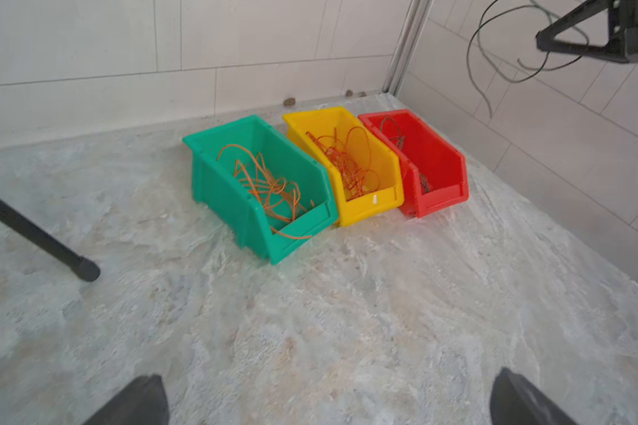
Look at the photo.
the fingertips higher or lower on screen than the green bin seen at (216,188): Lower.
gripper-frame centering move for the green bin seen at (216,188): 139 millimeters left / 134 millimeters down.
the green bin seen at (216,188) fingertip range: 389 millimeters.
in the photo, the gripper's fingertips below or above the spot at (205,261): Below.
